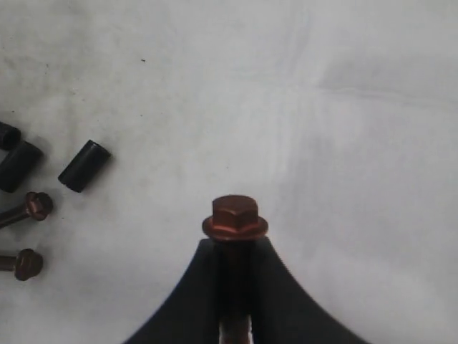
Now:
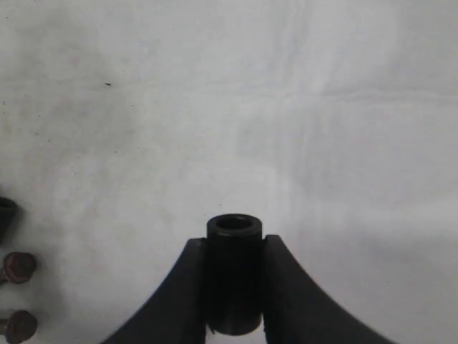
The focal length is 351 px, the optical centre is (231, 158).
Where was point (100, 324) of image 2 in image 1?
[104, 267]
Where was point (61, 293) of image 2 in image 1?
[71, 237]
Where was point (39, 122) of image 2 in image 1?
[77, 84]
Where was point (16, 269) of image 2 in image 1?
[38, 205]
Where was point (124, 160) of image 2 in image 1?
[147, 122]
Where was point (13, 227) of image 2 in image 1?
[35, 173]
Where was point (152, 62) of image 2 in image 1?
[182, 47]
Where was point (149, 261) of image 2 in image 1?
[159, 211]
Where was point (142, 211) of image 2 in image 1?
[157, 167]
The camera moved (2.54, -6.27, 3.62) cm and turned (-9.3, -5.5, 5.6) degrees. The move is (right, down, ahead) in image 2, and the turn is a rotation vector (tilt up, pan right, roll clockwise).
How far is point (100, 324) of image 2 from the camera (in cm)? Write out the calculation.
Same point in image 1: (104, 267)
Lens distortion: small
Corrected for the turn = (104, 267) rotated by (9.3, 5.5, -5.6) degrees = (153, 214)
Shift in y = 214 - 324 = -110 px
Pixels from centre = 214 - 158 = 56 px
Depth = (focal length · move down - pixels from centre · move ahead) / shift = (351 · (-6.27) - 56 · 3.62) / (-110) = (-2200.77 - 202.72) / (-110) = -2403.49 / (-110) = 21.8 cm
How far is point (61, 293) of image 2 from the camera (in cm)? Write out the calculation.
Same point in image 1: (71, 237)
Lens distortion: small
Corrected for the turn = (71, 237) rotated by (9.3, 5.5, -5.6) degrees = (119, 190)
Shift in y = 190 - 293 = -103 px
Pixels from centre = 190 - 158 = 32 px
Depth = (focal length · move down - pixels from centre · move ahead) / shift = (351 · (-6.27) - 32 · 3.62) / (-103) = (-2200.77 - 115.84) / (-103) = -2316.61 / (-103) = 22.5 cm
